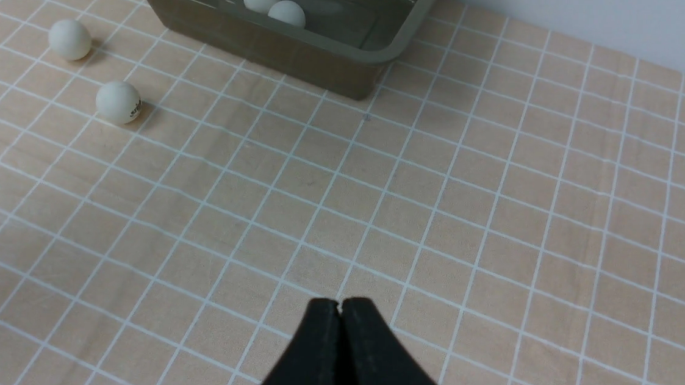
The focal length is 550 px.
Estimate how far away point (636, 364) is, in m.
0.432
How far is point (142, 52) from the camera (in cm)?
58.7
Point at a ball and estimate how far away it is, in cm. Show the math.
Position in the image: (69, 35)
Edge pixels: (56, 53), (83, 25)
Apparent size = √((83 - 56)² + (53 - 25)²) = 39 px
Real size ≈ 3.8 cm
Depth = focal length × real size / apparent size = 550 × 3.8 / 39 = 53.6 cm
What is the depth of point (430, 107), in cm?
56.1
